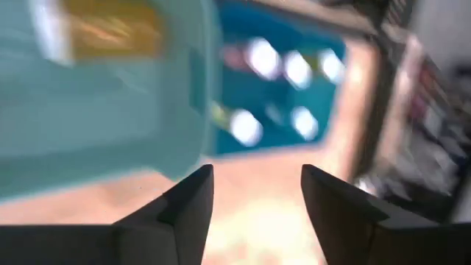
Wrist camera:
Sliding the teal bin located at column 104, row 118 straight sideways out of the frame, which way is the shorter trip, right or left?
left
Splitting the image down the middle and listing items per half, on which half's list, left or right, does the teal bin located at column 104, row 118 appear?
left
